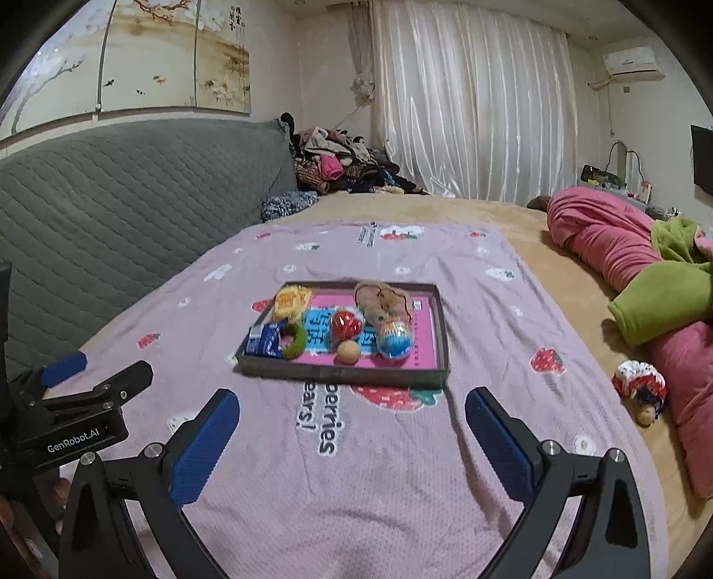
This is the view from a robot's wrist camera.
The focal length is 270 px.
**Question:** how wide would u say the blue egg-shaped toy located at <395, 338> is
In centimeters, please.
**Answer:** 5.1 cm

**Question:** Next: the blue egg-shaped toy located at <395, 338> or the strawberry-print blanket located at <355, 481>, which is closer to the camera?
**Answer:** The strawberry-print blanket

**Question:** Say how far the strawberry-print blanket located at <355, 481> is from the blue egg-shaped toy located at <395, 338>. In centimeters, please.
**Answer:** 19.3 cm

